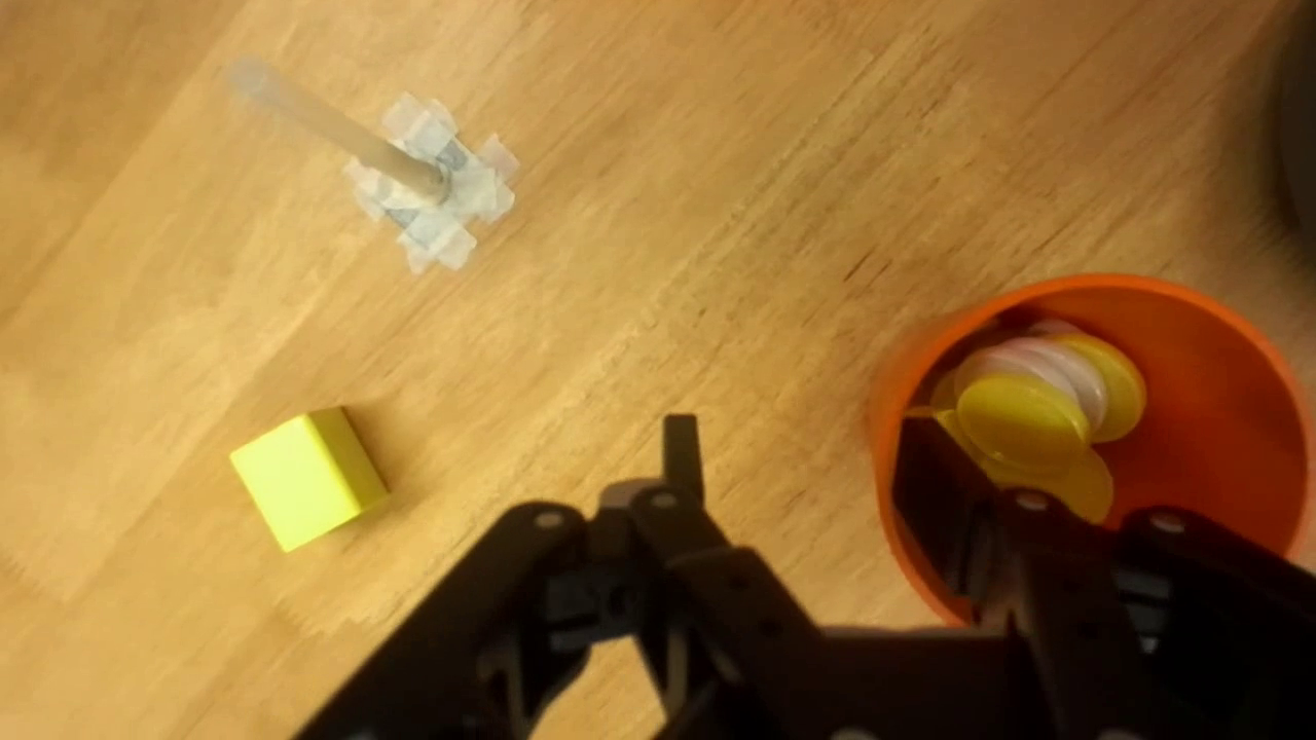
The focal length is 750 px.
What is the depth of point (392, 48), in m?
0.229
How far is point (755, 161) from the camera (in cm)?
22.1
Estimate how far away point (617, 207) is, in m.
0.227
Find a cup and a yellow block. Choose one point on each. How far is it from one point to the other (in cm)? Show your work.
Cup: pixel (1229, 380), depth ≈ 14.5 cm
Yellow block: pixel (308, 478), depth ≈ 22.3 cm
Offset in the image plane ≈ 21.5 cm
Depth offset = 22.3 - 14.5 = 7.8 cm
Straight-line distance = sqrt(offset in the image plane^2 + depth offset^2) = sqrt(21.5^2 + 7.8^2) = 22.9 cm
